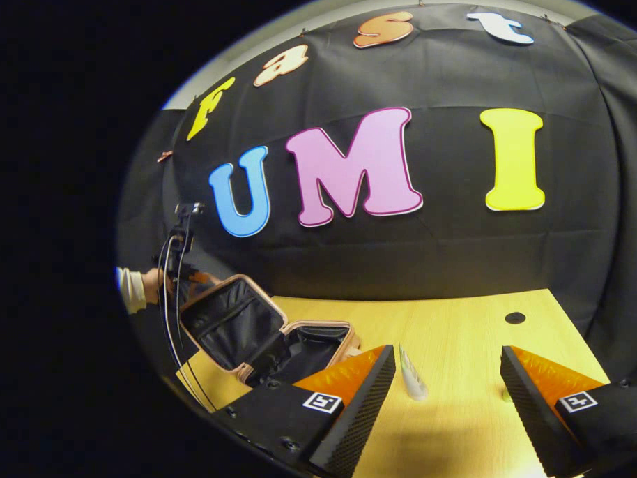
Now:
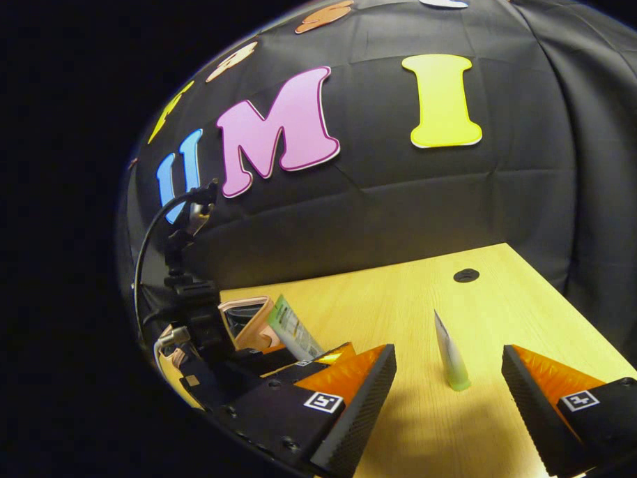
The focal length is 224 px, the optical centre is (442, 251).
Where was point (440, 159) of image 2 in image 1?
[508, 220]
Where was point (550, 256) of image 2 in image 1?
[581, 301]
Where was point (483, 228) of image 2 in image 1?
[531, 274]
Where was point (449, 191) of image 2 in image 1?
[511, 246]
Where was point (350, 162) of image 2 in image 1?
[429, 214]
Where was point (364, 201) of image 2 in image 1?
[438, 248]
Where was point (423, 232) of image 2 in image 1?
[483, 276]
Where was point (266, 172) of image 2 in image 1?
[349, 212]
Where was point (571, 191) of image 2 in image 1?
[609, 248]
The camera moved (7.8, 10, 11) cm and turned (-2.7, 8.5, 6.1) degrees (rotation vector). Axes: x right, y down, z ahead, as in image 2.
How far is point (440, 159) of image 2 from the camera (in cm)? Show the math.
In image 1: (508, 220)
Lens distortion: too large to triangulate
Estimated depth: about 46.2 cm
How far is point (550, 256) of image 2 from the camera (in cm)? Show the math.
In image 1: (581, 301)
Lens distortion: too large to triangulate
Estimated depth: about 61.9 cm
